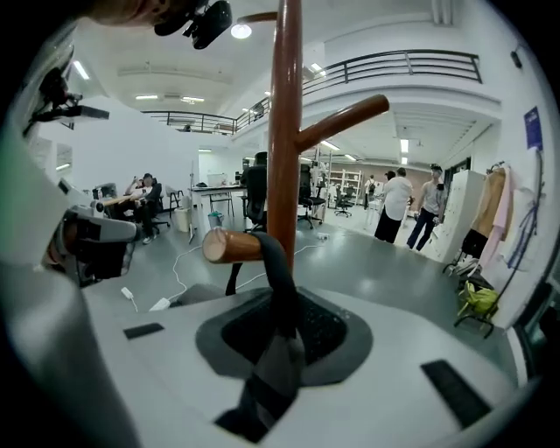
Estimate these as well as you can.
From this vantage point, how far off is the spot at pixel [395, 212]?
About 1.753 m
